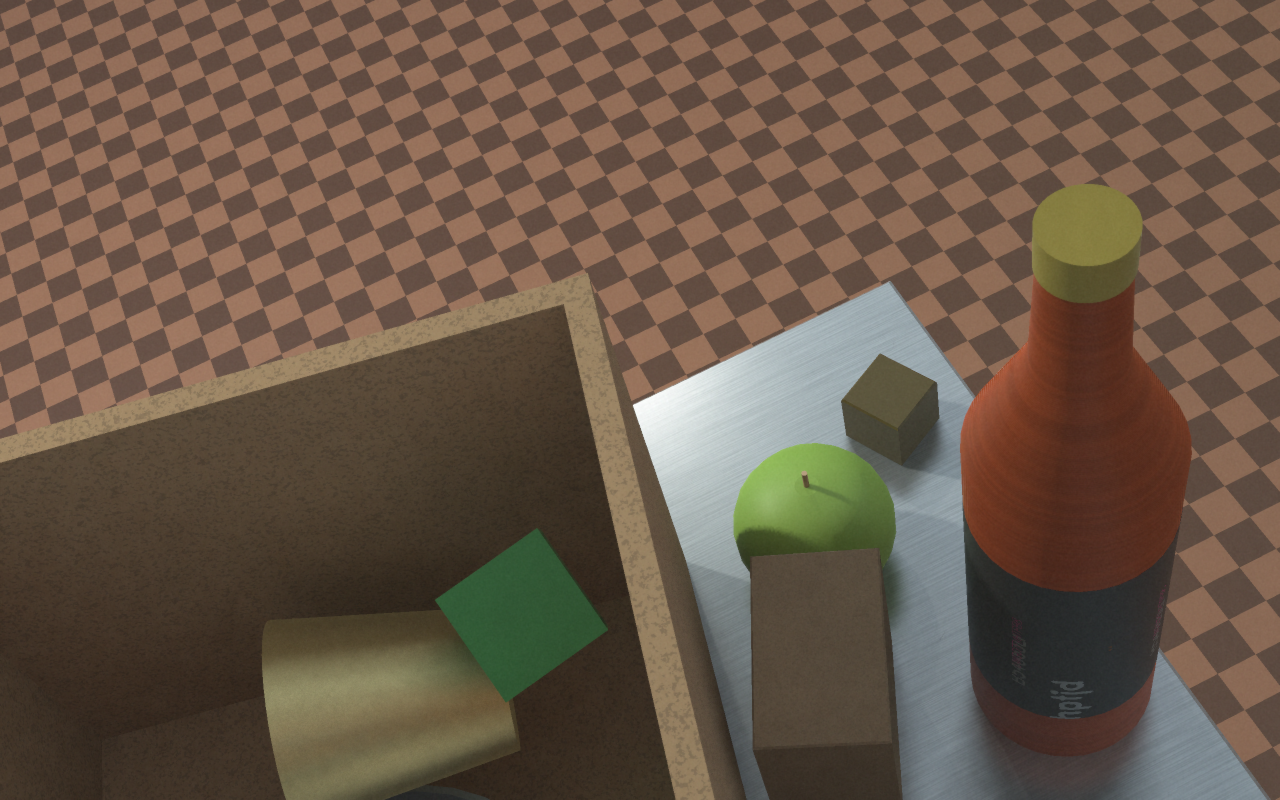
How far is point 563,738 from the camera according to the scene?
2.369ft

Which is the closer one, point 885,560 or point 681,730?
point 681,730

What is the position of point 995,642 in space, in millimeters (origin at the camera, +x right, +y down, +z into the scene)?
(137, 93, 621)

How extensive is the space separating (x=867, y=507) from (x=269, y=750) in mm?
297

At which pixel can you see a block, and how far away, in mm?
(522,614), 593 mm

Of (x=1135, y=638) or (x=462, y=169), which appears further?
(x=462, y=169)

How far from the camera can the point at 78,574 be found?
0.654 meters

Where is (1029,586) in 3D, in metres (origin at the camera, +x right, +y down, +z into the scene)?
(0.136, 0.065, 0.564)

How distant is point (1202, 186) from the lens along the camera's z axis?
1863 millimetres

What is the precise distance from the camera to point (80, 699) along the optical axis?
732 millimetres

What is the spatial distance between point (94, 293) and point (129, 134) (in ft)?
0.930

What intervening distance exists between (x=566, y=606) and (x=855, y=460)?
0.177 metres

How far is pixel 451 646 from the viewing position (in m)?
0.639

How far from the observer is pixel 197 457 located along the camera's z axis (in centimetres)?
60.9

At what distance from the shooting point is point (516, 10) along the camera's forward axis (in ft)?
7.399

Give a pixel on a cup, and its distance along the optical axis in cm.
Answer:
(377,705), 62.5 cm

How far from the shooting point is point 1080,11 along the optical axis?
2.053 m

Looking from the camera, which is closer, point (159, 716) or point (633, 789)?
point (633, 789)

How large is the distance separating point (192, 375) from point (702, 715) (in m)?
1.575
